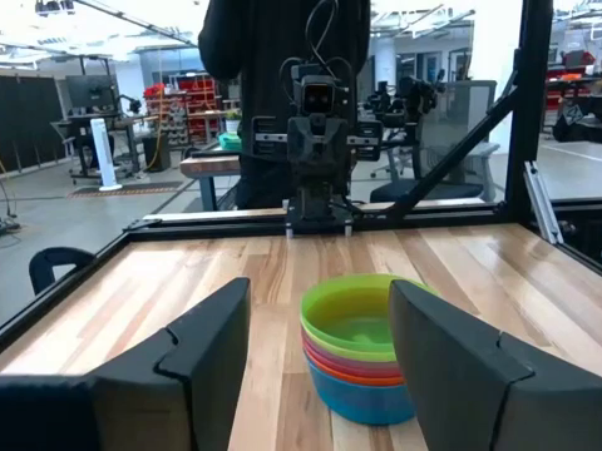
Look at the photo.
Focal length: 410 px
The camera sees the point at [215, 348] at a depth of 7.3 cm.
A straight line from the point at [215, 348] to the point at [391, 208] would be 72.3 cm long.
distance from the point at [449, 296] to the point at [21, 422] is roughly 53.0 cm
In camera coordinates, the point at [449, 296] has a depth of 51.5 cm.
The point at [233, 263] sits 65.4 cm from the camera.
